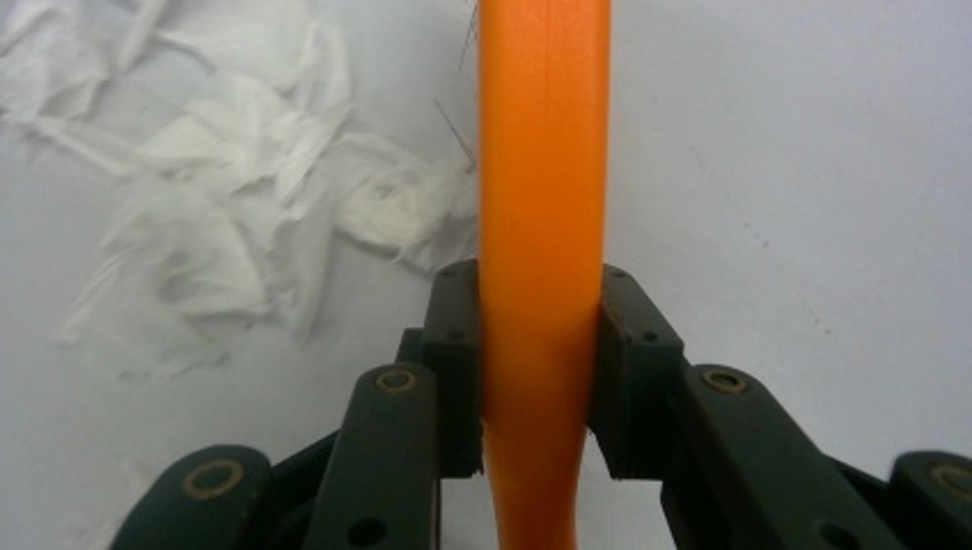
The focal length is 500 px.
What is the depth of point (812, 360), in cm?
16.3
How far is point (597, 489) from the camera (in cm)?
15.7
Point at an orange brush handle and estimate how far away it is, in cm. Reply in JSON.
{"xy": [542, 207], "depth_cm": 8.3}
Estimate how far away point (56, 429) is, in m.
0.163
